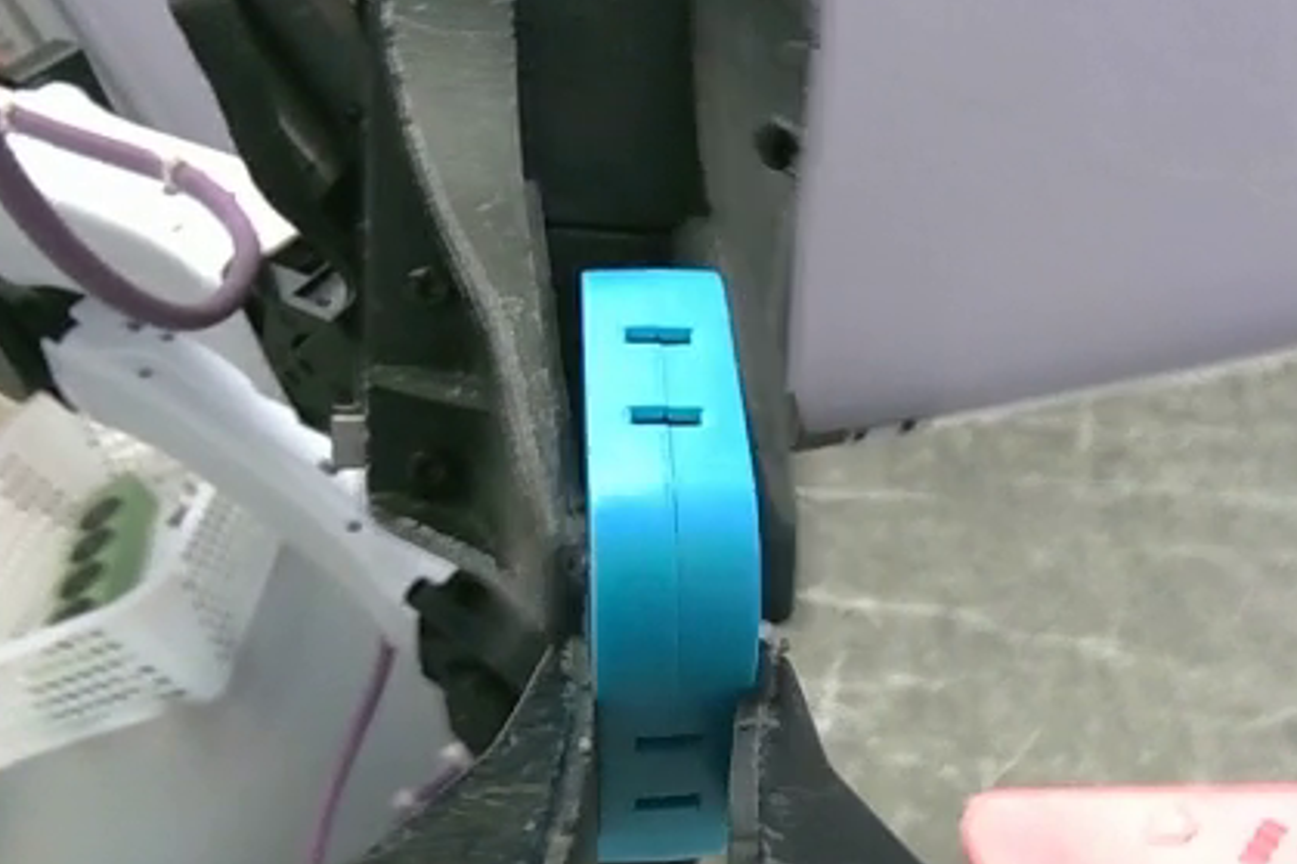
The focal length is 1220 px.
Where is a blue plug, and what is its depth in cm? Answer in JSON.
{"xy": [673, 506], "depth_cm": 11.9}
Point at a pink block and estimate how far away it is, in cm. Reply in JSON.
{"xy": [1171, 856], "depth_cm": 40.1}
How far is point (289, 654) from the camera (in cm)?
73.6
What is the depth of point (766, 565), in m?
0.145
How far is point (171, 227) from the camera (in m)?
0.380
